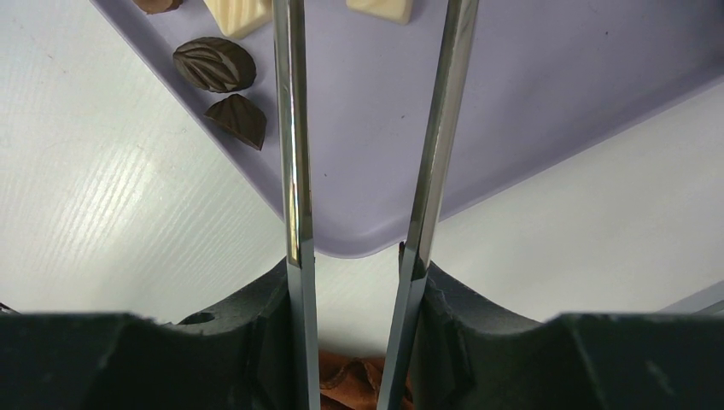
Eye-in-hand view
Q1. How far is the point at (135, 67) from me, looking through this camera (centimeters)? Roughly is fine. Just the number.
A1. 19

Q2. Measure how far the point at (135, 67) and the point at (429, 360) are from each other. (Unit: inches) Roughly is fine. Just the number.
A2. 8

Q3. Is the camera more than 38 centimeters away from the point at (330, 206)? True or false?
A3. False.

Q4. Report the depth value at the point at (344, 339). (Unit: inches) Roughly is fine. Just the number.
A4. 11

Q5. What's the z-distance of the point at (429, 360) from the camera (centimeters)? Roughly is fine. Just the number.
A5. 8

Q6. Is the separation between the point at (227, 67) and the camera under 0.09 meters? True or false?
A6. False.

